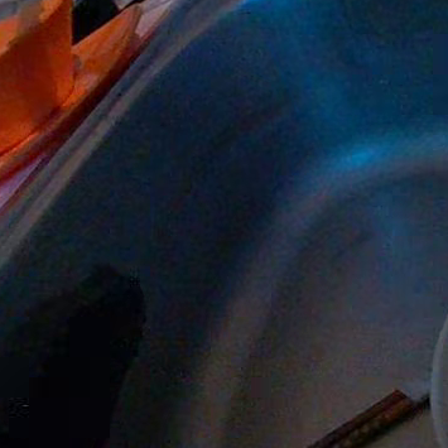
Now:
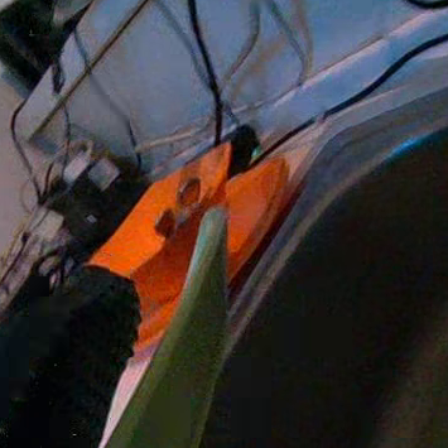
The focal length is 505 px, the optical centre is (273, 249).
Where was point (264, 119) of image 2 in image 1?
out of view
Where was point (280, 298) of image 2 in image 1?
[123, 141]
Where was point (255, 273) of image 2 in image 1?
[95, 114]
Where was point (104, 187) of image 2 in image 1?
out of view
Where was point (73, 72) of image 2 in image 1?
out of view
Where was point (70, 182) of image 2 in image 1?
out of view
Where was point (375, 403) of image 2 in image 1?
[226, 266]
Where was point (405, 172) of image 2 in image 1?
[265, 17]
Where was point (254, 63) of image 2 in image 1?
out of view
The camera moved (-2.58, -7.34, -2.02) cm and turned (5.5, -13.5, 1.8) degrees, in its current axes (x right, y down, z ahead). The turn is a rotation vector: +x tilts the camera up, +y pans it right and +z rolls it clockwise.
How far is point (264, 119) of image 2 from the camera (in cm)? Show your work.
In image 1: out of view, so can't triangulate
Depth by eye ≈ 58.2 cm
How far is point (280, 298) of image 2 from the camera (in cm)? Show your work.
In image 1: (123, 141)
Lens distortion: small
Corrected for the turn = (123, 141) rotated by (-5.5, 13.5, -1.8) degrees = (245, 197)
Parallax in y = 197 - 298 = -101 px
Pixels from centre = 197 - 249 = -52 px
Depth = (focal length × move down - pixels from centre × move ahead) / parallax = (505 × (-7.34) - (-52) × (-2.02)) / (-101) = (-3706.7 - 105.04) / (-101) = -3811.74 / (-101) = 37.7 cm
